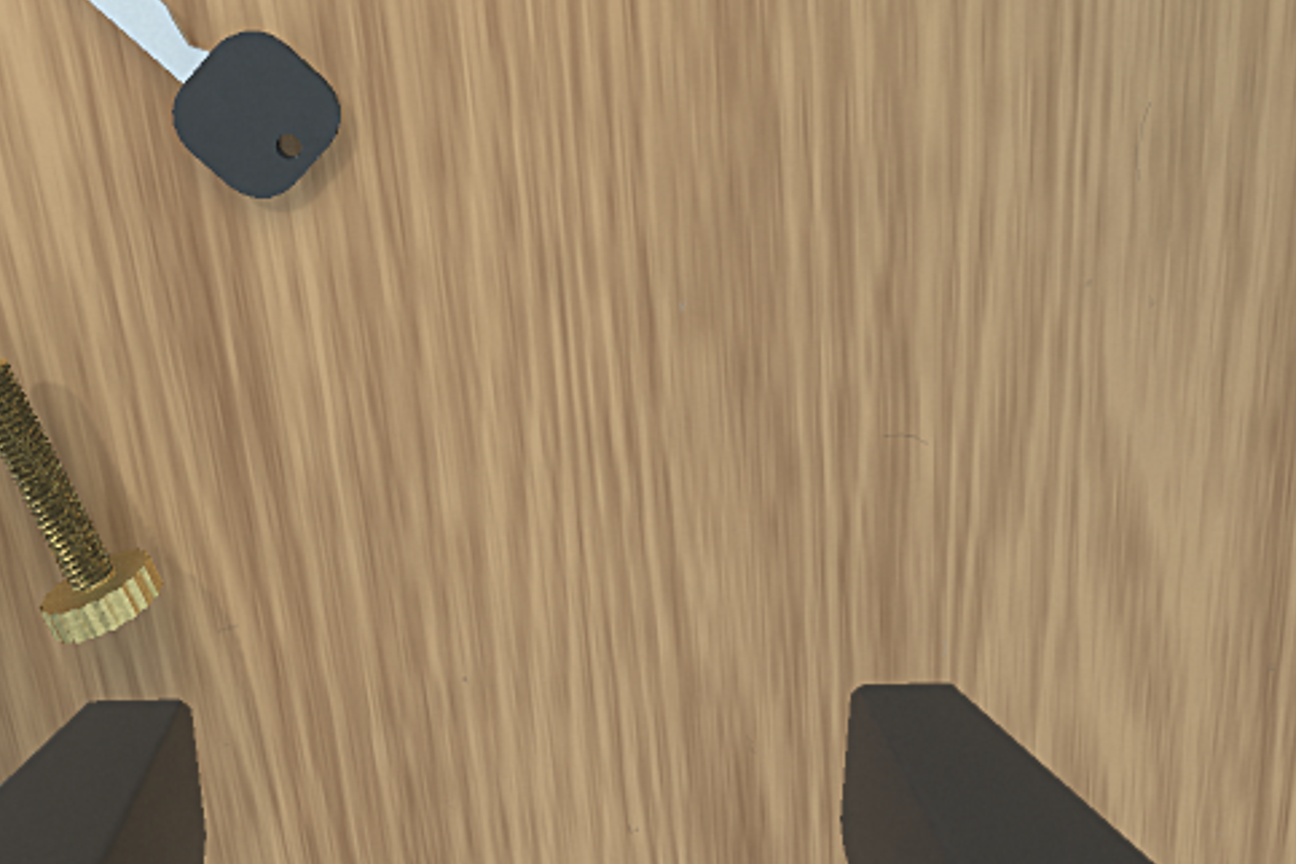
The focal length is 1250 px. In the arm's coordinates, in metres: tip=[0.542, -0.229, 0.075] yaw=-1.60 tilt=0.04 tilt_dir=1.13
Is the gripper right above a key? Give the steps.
Key: pixel (218, 84)
Going straight down, the gripper lands at: (541, 303)
Error right in the picture ~ -0.049 m
Error up in the picture ~ 0.036 m
Picture right, in the arm's axes = (cos(yaw), sin(yaw)) = (cos(-1.60), sin(-1.60)) = (-0.029, -1.000)
Picture up, in the arm's axes = (-sin(yaw), cos(yaw)) = (1.000, -0.029)
Move = error right * picture right + error up * picture up = -0.049 * (-0.029, -1.000) + 0.036 * (1.000, -0.029) = (0.037, 0.048) m
Goal = tip + move = (0.542, -0.229) + (0.037, 0.048) = (0.579, -0.181) m
Length of the move = sqrt(0.037**2 + 0.048**2) = 0.061 m
Lined up (within 0.02 m)? 0.061 >= 0.02, so no
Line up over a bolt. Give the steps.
Bolt: pixel (76, 546)
Going straight down, the gripper lands at: (541, 303)
Error right in the picture ~ -0.077 m
Error up in the picture ~ -0.038 m
Picture right, in the arm's axes = (cos(yaw), sin(yaw)) = (cos(-1.60), sin(-1.60)) = (-0.029, -1.000)
Picture up, in the arm's axes = (-sin(yaw), cos(yaw)) = (1.000, -0.029)
Move = error right * picture right + error up * picture up = -0.077 * (-0.029, -1.000) + (-0.038) * (1.000, -0.029) = (-0.036, 0.078) m
Goal = tip + move = (0.542, -0.229) + (-0.036, 0.078) = (0.506, -0.151) m
Length of the move = sqrt((-0.036)**2 + 0.078**2) = 0.086 m
Lined up to begin with (within 0.02 m)? 0.086 >= 0.02, so no
